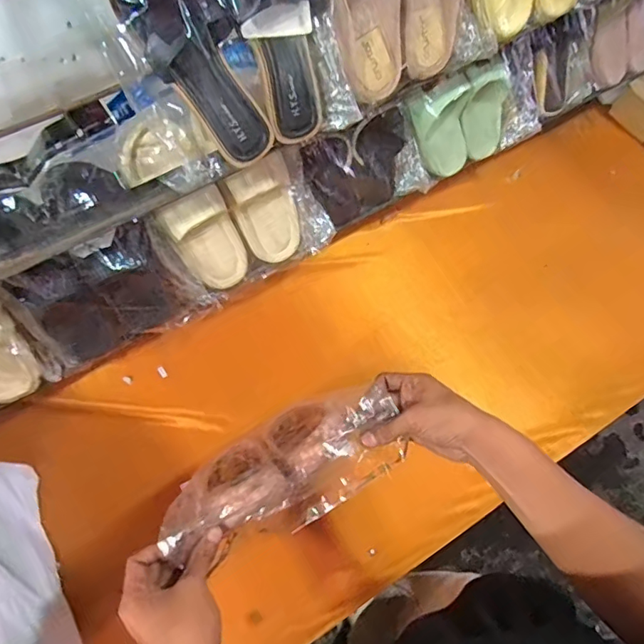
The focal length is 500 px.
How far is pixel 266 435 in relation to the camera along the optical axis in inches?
25.10

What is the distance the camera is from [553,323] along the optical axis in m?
0.861

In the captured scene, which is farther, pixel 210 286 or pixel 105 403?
pixel 105 403

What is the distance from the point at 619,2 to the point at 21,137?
0.997 meters

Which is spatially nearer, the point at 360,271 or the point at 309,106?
the point at 309,106

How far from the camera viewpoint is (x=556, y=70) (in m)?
0.885

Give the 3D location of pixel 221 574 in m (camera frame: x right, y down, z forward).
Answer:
(-0.136, 0.342, 0.671)

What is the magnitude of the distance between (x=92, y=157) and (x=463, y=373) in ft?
2.150

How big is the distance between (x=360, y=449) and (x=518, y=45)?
2.217 feet

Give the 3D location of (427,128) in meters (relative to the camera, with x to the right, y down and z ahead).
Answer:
(0.169, -0.309, 0.792)

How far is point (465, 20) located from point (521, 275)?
1.489 feet

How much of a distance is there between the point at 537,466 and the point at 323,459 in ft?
0.657

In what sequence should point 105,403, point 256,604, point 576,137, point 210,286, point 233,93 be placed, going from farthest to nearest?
1. point 576,137
2. point 105,403
3. point 210,286
4. point 256,604
5. point 233,93

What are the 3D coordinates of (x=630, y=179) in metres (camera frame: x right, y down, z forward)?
(0.699, -0.324, 1.126)

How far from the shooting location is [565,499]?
0.431 meters

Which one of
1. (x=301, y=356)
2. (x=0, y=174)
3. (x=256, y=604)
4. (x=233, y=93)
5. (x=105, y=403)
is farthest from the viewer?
(x=301, y=356)

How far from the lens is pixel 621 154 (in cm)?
110.4

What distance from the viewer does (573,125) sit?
1.115m

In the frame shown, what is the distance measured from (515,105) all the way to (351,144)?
304 millimetres

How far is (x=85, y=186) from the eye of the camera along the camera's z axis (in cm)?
61.4

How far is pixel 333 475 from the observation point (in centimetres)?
50.1

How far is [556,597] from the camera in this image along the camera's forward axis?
0.438 meters

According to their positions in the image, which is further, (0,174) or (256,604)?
(256,604)
